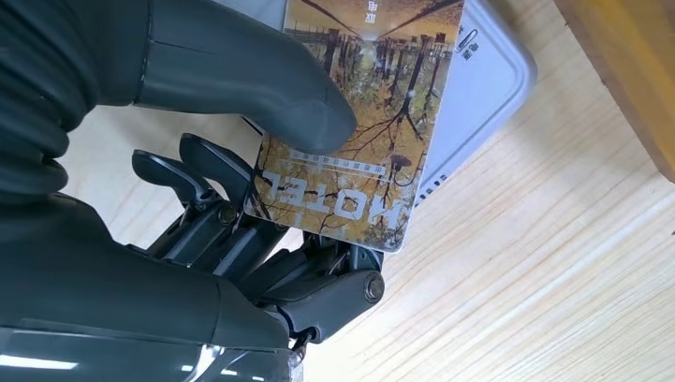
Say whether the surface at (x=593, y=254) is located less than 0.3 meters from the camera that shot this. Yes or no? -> Yes
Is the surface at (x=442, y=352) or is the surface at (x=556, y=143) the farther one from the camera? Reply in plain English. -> The surface at (x=442, y=352) is deeper.
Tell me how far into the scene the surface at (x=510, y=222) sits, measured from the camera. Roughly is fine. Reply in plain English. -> Roughly 0.20 meters from the viewpoint.
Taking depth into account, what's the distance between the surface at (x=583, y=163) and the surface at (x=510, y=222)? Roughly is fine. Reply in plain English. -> Close to 0.04 meters.
